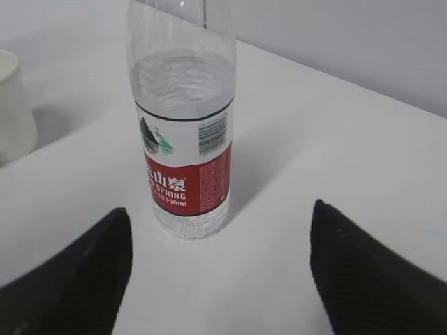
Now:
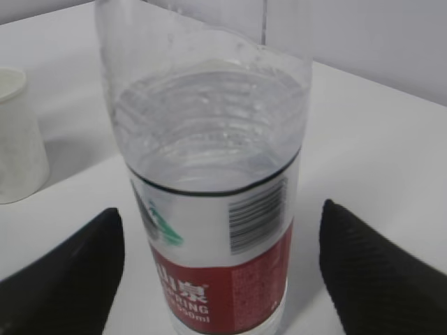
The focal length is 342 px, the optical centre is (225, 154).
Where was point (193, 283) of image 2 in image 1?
[177, 178]
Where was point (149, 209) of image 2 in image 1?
[154, 132]
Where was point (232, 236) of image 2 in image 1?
[200, 145]
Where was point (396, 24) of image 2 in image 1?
[303, 15]
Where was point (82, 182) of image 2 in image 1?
[67, 143]
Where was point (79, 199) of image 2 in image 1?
[68, 155]
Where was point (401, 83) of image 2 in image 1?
[309, 61]
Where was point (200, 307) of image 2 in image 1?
[181, 195]
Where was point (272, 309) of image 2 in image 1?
[221, 200]
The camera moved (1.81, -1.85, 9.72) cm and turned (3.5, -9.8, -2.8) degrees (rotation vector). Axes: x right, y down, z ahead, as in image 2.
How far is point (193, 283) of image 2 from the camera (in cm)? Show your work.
Match in image 1: (177, 178)
Lens distortion: small
Without the rotation = (177, 178) rotated by (-3.5, 9.8, 2.8) degrees = (234, 198)
Shift in y = 198 - 283 = -85 px
Pixels from centre = 198 - 154 = 44 px
Depth = (focal length * move down - pixels from centre * move ahead) / shift = (342 * (-1.85) - 44 * 9.72) / (-85) = (-632.7 - 427.68) / (-85) = -1060.38 / (-85) = 12.5 cm
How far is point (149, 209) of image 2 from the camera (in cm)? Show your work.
Match in image 1: (154, 132)
Lens distortion: small
Without the rotation = (154, 132) rotated by (-3.5, 9.8, 2.8) degrees = (214, 151)
Shift in x = 214 - 149 = 65 px
Pixels from centre = 214 - 225 = -11 px
Depth = (focal length * move right - pixels from centre * move ahead) / shift = (342 * 1.81 - (-11) * 9.72) / 65 = (619.02 - (-106.92)) / 65 = 725.94 / 65 = 11.2 cm
